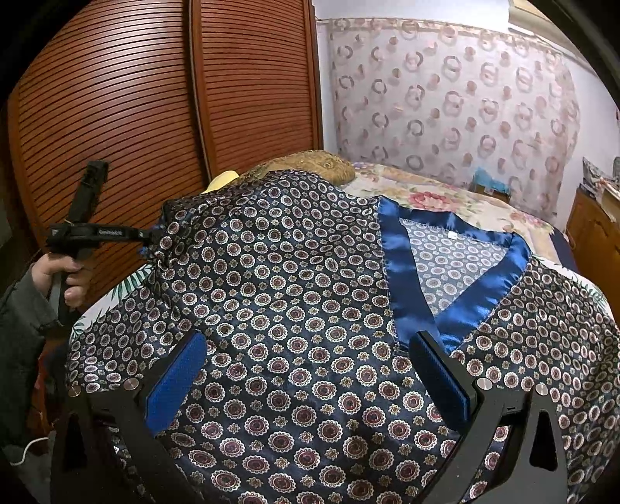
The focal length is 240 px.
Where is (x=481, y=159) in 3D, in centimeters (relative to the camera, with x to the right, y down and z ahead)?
(138.5, -85.0, 143.6)

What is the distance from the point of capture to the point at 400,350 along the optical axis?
19.7 cm

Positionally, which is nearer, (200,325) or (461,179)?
(200,325)

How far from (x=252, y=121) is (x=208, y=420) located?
1.04 metres

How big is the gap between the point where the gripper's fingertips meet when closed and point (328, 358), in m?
0.09

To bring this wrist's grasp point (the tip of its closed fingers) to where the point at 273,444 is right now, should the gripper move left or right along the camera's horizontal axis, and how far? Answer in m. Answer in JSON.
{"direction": "left", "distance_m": 0.027}

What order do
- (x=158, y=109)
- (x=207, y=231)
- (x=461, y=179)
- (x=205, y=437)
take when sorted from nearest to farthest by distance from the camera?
(x=205, y=437), (x=207, y=231), (x=158, y=109), (x=461, y=179)

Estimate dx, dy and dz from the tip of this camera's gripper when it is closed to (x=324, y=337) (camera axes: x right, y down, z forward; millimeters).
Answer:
(14, 30, 89)

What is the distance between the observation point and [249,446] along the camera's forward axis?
14.1 centimetres

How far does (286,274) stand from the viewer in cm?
28.0

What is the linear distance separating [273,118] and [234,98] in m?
0.25

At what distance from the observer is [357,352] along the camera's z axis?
20.2cm

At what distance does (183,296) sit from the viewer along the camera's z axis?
25.2 cm

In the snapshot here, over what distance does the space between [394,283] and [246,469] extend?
0.24m

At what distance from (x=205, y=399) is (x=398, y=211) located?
1.248 feet

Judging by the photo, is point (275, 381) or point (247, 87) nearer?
point (275, 381)

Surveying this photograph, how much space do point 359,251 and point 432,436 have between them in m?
0.23

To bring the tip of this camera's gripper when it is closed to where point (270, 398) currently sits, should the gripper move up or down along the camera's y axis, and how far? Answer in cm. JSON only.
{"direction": "down", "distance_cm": 7.0}

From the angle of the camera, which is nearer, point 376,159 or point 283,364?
point 283,364

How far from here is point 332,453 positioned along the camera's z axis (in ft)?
0.44

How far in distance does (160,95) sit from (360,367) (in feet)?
3.01

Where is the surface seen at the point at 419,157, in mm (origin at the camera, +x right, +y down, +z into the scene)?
(947, -926, 1759)

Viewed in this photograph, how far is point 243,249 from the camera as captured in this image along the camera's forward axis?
0.946 ft

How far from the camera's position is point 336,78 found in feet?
5.67

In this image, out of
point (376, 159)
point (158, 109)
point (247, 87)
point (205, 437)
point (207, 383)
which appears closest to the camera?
point (205, 437)

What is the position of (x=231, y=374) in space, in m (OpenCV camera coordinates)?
(-0.067, 0.095, 0.190)

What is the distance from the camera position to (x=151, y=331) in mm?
224
